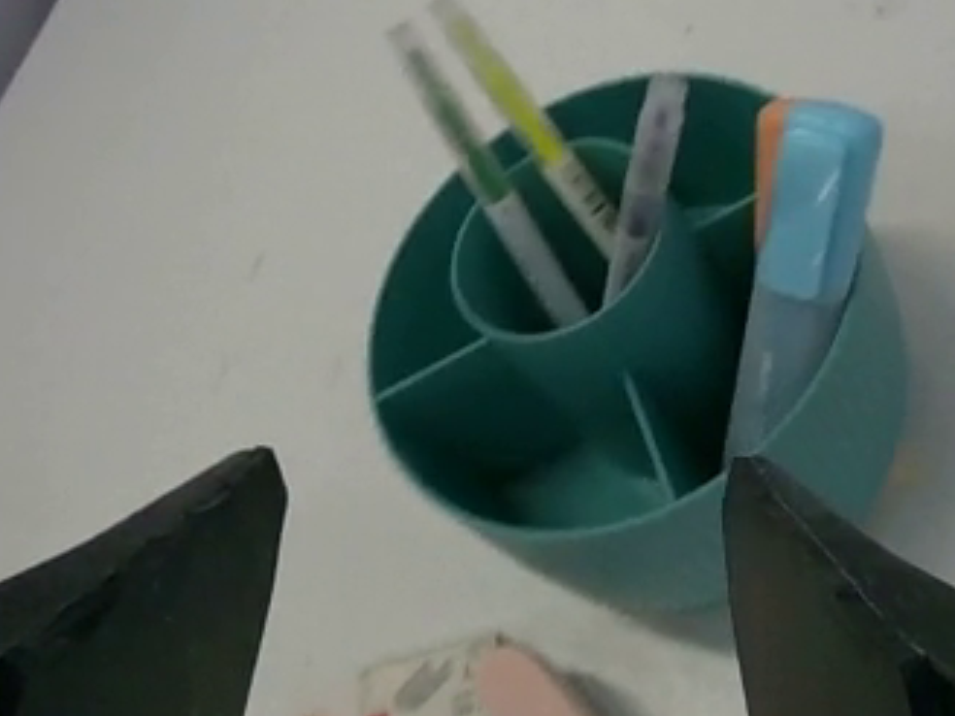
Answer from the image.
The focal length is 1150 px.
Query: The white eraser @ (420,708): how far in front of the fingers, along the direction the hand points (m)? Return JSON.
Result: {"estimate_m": 0.064}
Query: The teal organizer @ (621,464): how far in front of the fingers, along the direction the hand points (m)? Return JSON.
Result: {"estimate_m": 0.117}
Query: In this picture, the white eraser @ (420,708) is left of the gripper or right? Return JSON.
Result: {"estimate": "left"}
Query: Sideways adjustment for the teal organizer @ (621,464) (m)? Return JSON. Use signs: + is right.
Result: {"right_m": 0.030}
